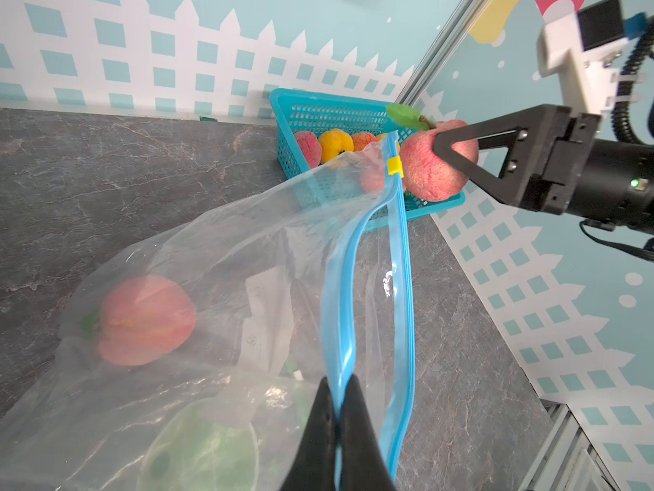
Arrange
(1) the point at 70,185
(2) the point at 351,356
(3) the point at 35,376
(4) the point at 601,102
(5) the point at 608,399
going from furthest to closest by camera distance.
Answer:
1. (5) the point at 608,399
2. (1) the point at 70,185
3. (3) the point at 35,376
4. (4) the point at 601,102
5. (2) the point at 351,356

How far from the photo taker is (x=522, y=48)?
0.507 m

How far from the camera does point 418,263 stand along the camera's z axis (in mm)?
556

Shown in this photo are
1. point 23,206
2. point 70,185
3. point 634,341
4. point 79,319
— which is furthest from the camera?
point 634,341

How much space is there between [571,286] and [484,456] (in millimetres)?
333

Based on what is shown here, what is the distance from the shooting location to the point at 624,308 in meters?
0.448

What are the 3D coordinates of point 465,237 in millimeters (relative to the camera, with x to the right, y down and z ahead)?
(343, -19, 660)

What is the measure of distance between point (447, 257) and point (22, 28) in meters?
0.741

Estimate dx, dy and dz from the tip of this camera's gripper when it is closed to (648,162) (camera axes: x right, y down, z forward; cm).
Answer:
(21.6, -10.1, 8.0)

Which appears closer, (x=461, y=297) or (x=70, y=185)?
(x=70, y=185)

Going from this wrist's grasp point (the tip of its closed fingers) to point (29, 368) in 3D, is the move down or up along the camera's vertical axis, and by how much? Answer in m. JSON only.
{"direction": "down", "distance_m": 0.057}

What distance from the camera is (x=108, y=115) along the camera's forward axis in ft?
1.349

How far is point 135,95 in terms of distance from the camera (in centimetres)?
44.6

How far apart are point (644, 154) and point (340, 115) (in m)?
0.449

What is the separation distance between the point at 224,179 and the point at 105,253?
0.606 ft

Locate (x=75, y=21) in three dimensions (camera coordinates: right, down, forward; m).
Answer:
(-0.313, -0.261, 0.347)

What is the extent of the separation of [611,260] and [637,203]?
39.1 centimetres

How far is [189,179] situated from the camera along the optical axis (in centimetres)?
42.2

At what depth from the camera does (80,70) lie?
39.1 centimetres

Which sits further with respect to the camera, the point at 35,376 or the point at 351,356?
the point at 35,376

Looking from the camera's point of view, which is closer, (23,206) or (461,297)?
(23,206)

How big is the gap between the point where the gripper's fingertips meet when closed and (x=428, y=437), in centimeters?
39.0

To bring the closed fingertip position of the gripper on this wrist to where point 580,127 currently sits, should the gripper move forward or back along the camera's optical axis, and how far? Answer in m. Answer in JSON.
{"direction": "forward", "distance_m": 0.082}

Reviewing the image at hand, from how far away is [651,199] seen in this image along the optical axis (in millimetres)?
176

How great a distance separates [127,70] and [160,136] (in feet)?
0.316

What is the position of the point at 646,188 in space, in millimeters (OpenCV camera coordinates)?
(217, -36, 176)

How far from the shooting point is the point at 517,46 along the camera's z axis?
512 mm
